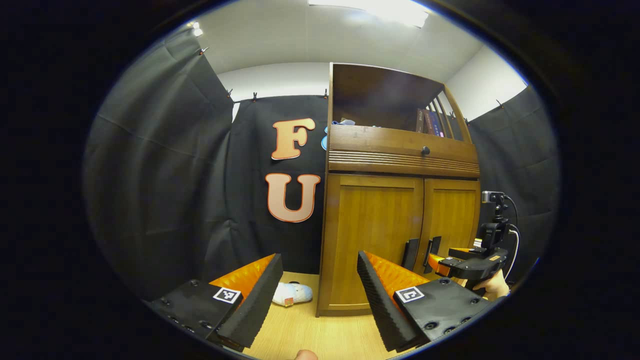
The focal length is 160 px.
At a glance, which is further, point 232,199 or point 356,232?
point 232,199

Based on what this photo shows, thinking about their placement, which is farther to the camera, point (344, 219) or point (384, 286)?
point (344, 219)

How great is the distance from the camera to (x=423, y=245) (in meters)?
0.365

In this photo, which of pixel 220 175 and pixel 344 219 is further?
pixel 220 175

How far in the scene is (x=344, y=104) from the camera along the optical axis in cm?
85.7

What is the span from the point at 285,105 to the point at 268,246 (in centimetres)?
114.7

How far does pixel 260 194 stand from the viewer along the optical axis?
3.168 ft

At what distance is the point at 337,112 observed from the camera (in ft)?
2.826

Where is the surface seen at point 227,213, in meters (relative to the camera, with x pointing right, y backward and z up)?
(-0.565, -0.850, -0.217)

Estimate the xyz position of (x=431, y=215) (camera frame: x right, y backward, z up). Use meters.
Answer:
(0.332, -0.379, -0.109)

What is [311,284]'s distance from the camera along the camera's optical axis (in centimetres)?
70.3

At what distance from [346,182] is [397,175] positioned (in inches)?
5.83

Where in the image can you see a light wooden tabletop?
(310, 330)

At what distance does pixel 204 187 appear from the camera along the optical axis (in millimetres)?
729

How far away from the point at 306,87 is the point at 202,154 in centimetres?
99.1

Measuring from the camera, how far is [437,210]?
1.242 feet

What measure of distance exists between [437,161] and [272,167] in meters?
0.878

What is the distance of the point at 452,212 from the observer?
0.373 m
